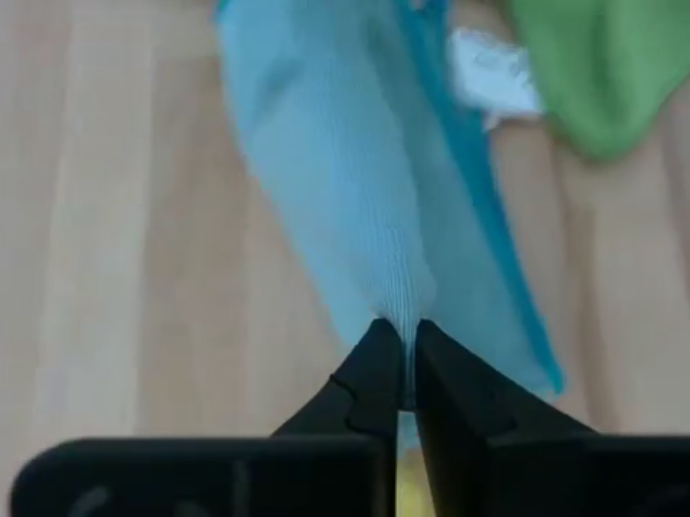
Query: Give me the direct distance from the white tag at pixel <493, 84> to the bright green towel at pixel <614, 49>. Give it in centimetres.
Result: 5.3cm
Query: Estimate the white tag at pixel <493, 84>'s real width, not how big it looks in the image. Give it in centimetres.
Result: 3.4cm
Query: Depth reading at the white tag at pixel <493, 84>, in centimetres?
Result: 21.2cm
